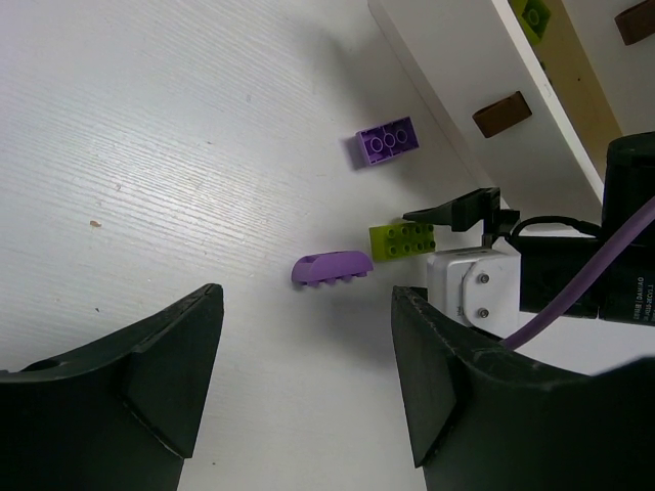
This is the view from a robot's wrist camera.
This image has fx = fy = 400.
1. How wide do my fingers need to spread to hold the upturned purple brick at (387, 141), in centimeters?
3.2
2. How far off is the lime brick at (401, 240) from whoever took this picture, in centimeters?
38.0
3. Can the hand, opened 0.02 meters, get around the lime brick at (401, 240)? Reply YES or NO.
NO
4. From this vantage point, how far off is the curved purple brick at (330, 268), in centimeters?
32.3
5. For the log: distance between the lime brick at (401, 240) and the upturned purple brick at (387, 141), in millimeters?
94
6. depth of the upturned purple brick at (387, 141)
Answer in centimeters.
37.7
